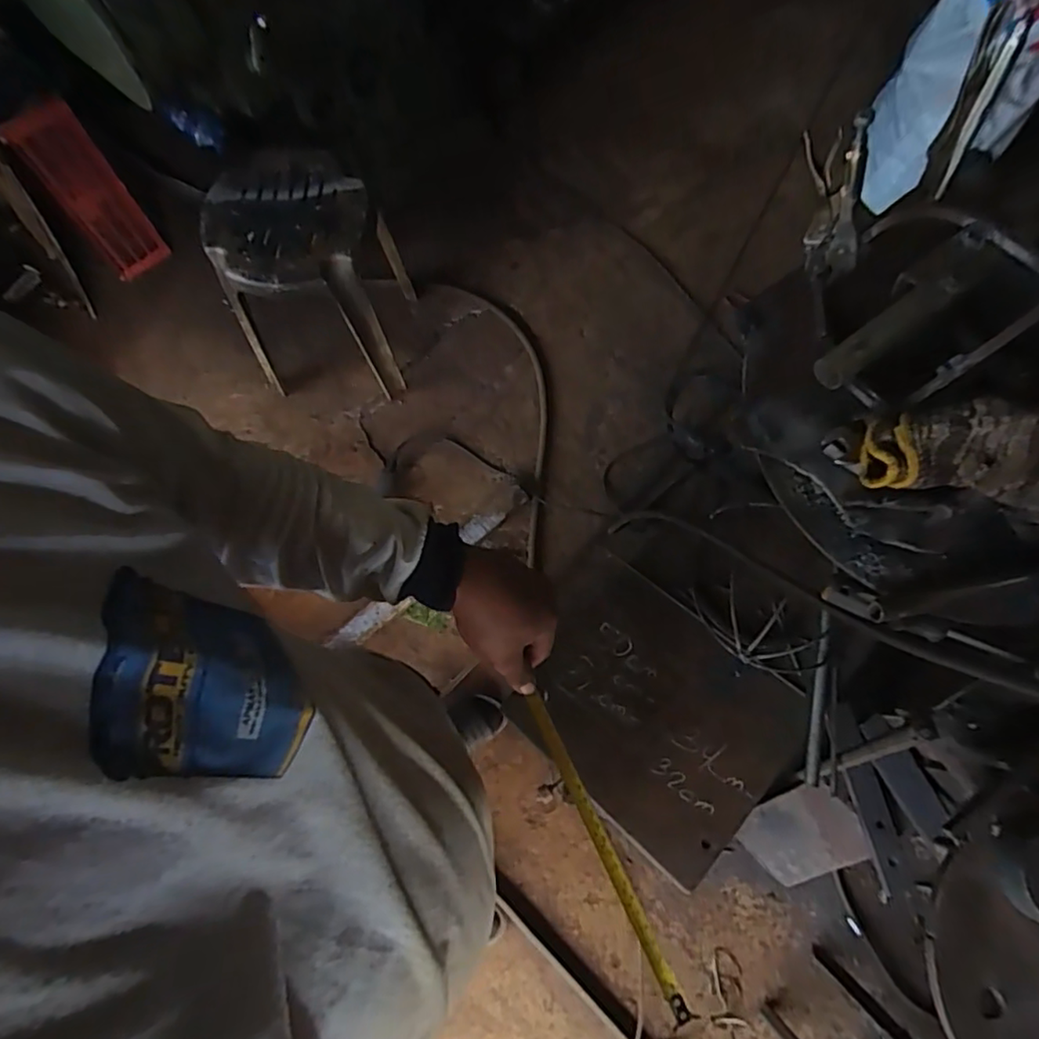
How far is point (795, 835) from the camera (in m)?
1.092
